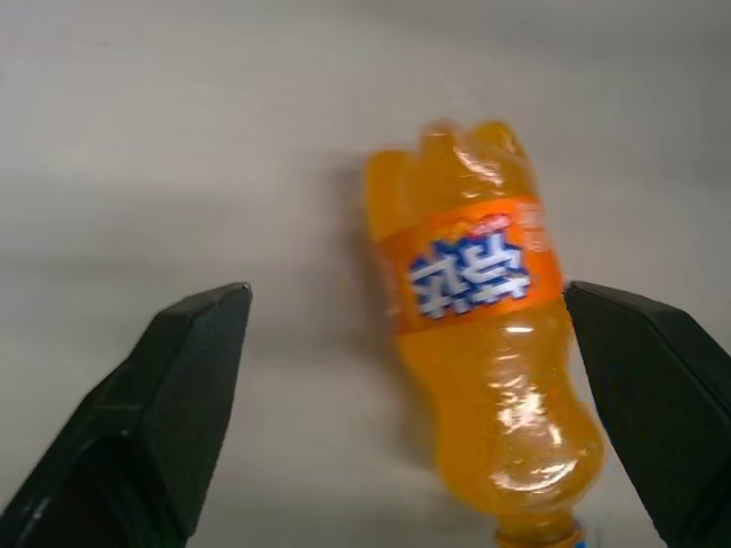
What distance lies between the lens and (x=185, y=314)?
7.4 cm

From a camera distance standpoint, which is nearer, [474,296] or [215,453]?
[215,453]

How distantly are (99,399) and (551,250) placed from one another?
0.131 m

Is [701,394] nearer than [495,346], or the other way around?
[701,394]

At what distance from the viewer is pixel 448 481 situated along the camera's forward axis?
143mm

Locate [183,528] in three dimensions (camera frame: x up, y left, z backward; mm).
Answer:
(-38, 27, -67)

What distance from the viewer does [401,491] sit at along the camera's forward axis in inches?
6.52

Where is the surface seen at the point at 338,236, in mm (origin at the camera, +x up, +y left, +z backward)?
(16, 11, -181)

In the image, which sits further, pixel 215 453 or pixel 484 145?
pixel 484 145

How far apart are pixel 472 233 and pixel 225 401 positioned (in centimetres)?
8.8

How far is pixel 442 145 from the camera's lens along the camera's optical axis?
0.489ft

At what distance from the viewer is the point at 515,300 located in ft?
0.447

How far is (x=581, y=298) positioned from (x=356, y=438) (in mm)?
104

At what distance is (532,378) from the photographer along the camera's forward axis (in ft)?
0.453

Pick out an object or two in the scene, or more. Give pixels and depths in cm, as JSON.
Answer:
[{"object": "bottle", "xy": [484, 387], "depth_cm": 13.8}]

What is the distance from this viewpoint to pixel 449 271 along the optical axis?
140 mm

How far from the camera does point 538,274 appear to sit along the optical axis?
139mm

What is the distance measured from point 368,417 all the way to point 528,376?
0.204ft
